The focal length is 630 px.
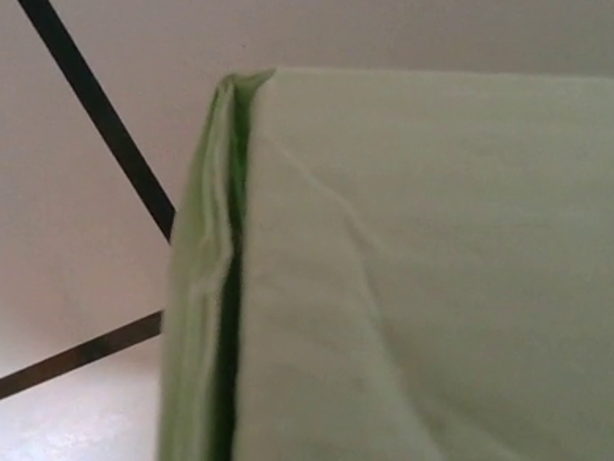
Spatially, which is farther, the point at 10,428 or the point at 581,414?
the point at 10,428

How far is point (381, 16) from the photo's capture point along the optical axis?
0.082 m

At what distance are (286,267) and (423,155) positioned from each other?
23 millimetres

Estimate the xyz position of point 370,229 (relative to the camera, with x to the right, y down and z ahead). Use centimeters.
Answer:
(0.8, 0.0, 8.0)

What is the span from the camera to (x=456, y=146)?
84 mm

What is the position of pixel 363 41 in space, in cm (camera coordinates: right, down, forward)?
(0.7, -2.4, 8.3)

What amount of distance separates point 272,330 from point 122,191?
0.113ft

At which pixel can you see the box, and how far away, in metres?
(452, 357), 0.075 metres

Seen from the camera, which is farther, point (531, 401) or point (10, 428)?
point (10, 428)

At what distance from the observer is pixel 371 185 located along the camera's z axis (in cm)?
8.2

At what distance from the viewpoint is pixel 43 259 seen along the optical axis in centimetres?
9.7

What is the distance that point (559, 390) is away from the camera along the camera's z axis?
7.5 cm

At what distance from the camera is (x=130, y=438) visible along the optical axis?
0.368 ft

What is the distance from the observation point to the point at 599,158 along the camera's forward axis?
84mm

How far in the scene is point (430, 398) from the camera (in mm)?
73

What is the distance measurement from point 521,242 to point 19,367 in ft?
0.279
